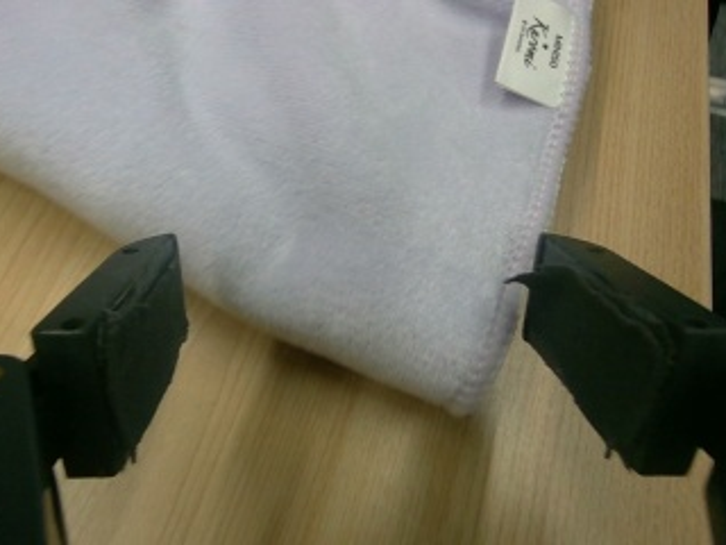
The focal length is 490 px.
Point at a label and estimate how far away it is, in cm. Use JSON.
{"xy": [541, 53], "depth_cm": 15.3}
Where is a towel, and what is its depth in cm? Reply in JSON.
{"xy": [293, 171], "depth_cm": 13.9}
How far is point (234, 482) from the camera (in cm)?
11.7
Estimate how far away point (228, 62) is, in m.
0.15
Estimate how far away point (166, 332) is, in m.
0.09
